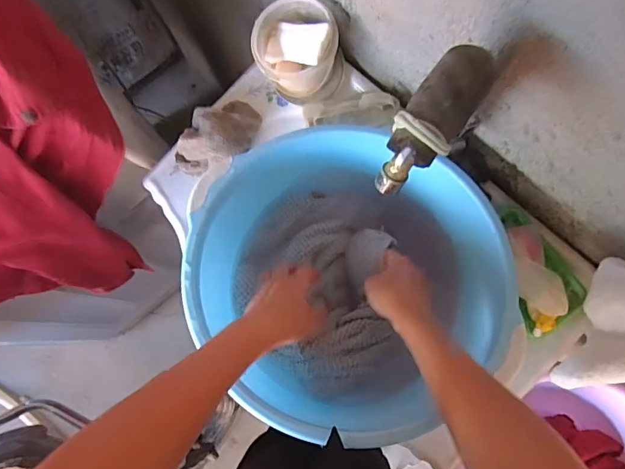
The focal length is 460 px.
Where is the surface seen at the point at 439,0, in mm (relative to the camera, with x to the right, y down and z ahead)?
(131, -239, 484)

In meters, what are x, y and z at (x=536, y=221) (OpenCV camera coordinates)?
(0.305, -0.017, 0.623)

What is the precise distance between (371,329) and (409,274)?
0.127m

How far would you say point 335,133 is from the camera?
60.6cm

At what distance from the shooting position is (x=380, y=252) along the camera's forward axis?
584 mm

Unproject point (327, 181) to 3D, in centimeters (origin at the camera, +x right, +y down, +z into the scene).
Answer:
(2.1, -7.2, 63.3)

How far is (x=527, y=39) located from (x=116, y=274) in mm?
752

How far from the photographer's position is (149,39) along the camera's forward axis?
1.462m

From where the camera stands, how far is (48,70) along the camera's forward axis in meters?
0.549

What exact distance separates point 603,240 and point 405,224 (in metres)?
0.243

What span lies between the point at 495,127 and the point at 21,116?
559 mm

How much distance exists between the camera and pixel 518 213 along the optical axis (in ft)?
2.041

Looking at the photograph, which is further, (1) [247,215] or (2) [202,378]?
(1) [247,215]

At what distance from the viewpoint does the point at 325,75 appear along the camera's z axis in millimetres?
635

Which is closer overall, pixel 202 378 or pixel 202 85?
pixel 202 378

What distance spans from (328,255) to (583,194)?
0.314 metres

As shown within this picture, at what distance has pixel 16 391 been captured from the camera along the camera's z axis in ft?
4.723

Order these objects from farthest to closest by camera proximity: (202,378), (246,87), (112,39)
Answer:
(112,39), (246,87), (202,378)

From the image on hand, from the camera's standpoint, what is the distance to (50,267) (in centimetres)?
68.3

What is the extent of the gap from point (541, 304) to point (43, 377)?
150.5 cm

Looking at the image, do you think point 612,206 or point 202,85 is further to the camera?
point 202,85

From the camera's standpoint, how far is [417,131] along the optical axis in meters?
0.352

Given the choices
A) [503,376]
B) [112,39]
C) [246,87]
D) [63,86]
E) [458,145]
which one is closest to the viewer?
[503,376]
